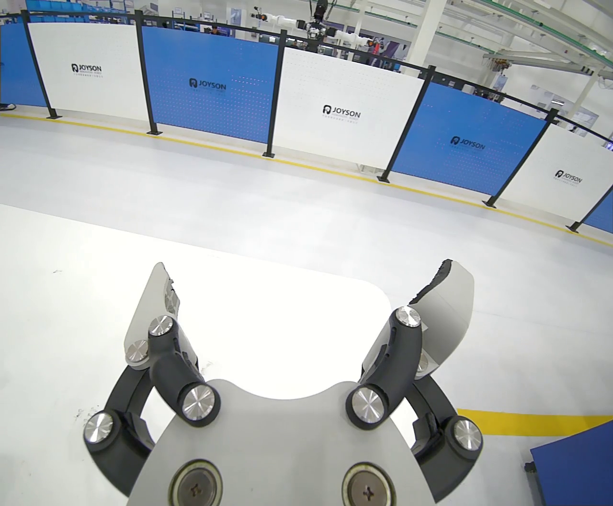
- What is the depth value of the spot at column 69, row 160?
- Approx. 1.9 meters.
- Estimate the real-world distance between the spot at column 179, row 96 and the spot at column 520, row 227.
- Approx. 4.1 meters.
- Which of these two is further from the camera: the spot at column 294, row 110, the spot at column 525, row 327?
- The spot at column 294, row 110.
